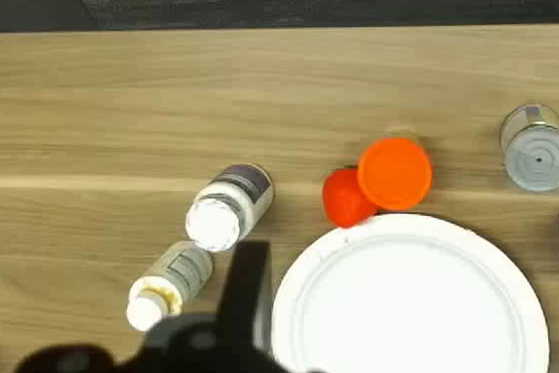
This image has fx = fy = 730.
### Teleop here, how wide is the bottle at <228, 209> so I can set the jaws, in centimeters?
About 4.6 centimeters, judging by the image.

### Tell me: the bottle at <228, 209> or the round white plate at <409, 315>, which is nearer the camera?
the bottle

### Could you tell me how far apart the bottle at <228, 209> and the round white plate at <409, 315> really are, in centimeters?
About 18.5 centimeters apart.

